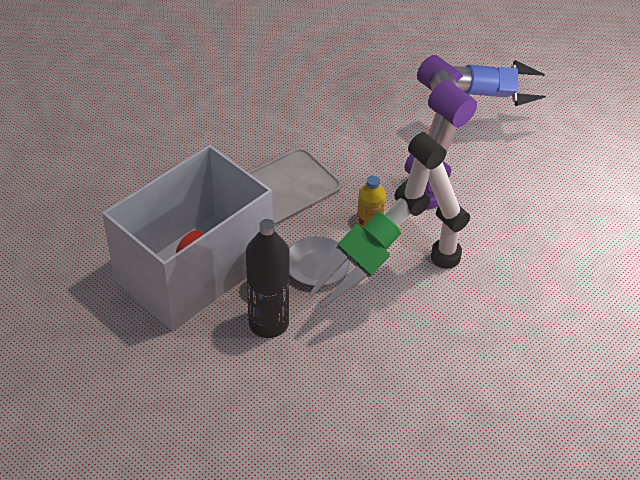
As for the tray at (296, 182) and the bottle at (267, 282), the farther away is the tray.
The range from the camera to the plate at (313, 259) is 8.0 feet.
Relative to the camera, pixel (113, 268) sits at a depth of 7.7 feet.
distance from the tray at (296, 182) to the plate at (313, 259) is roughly 0.8 feet
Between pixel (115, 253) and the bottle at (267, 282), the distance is 1.2 feet.
